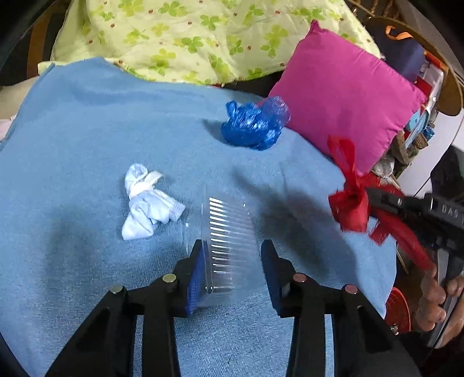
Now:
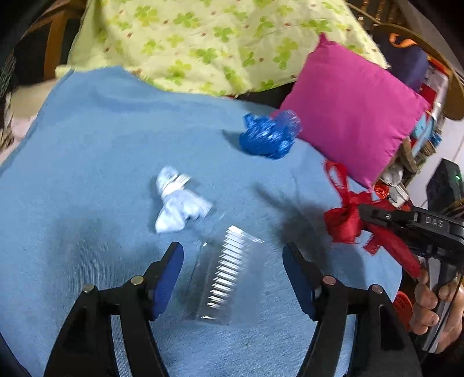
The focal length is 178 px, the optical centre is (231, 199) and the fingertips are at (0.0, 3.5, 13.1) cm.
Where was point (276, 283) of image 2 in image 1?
[259, 294]
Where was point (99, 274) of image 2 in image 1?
[68, 286]
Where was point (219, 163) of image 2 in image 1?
[197, 156]
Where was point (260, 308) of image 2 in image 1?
[244, 323]
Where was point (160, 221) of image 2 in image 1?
[126, 227]
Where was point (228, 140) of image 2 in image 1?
[209, 130]
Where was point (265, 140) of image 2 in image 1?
[249, 129]
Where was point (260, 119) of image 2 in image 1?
[244, 107]
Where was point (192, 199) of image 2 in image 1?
[161, 201]
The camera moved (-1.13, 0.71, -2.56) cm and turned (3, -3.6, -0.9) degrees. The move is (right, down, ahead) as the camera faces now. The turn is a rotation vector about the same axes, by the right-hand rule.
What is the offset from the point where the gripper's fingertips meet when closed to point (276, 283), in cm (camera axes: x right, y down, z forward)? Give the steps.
In image 1: (259, 294)
Lens distortion: large, but it mostly cancels out here
With the camera's turn undone = (259, 294) rotated by (-3, 3.6, 0.9) degrees = (270, 308)
Shift in y = 308 - 283 = 25 px
Pixels from centre = 308 - 199 = 109 px
Depth = (focal length · move down - pixels from centre · move ahead) / shift = (178 · 0.71 - 109 · (-2.56)) / 25 = (126.38 - (-279.04)) / 25 = 405.42 / 25 = 16.2 cm
Right of the camera ≈ 4.5 cm
Down from the camera ≈ 8.5 cm
From the fingertips = (right, down, depth) - fingertips = (4.5, 8.5, 16.2) - (0.0, 3.5, 13.1) = (4.5, 5.0, 3.1) cm
Between the fingers? no
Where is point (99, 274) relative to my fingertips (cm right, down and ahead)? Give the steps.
In image 1: (68, 286)
Lens distortion: too large to triangulate
Depth by eye ≈ 11.2 cm
Right of the camera ≈ -11.3 cm
Down from the camera ≈ 6.5 cm
From the fingertips = (right, down, depth) - fingertips = (-11.3, 6.5, 11.2) - (0.0, 3.5, 13.1) = (-11.3, 3.0, -1.9) cm
Between the fingers? no
